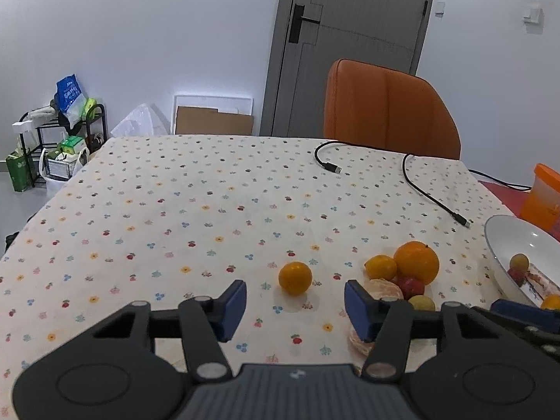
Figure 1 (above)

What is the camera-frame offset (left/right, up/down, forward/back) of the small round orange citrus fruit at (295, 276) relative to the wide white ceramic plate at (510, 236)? left by 285 millimeters; down by 19 millimeters; back by 97 millimeters
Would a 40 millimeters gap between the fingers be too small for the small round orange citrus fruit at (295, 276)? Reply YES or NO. NO
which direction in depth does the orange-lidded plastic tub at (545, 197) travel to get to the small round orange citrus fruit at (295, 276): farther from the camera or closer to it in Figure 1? closer
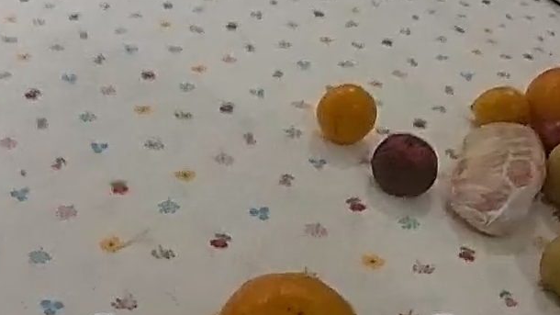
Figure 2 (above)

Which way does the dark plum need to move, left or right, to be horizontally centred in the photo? left
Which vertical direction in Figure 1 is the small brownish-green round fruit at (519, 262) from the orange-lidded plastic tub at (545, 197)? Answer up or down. down
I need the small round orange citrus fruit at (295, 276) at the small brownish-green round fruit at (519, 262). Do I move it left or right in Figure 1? right
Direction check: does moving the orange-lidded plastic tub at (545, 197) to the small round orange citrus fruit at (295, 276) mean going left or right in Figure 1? left
